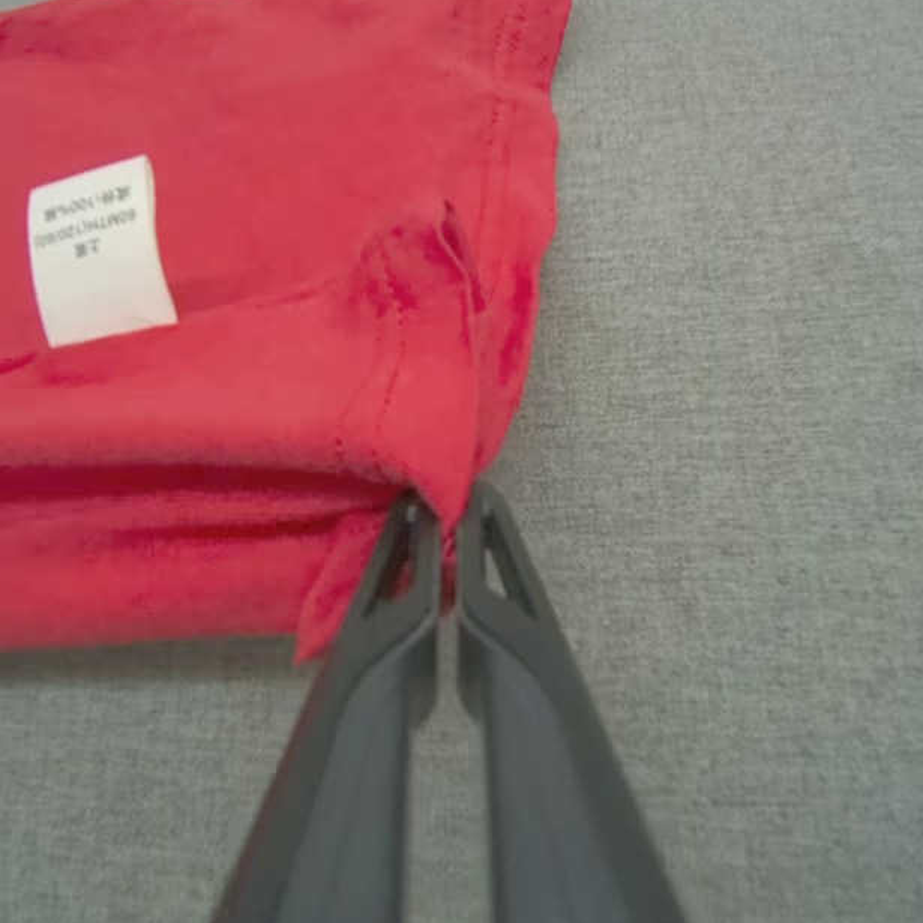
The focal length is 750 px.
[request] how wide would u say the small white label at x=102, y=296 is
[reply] 0.025 metres
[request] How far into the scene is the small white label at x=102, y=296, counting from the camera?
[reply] 0.142 metres
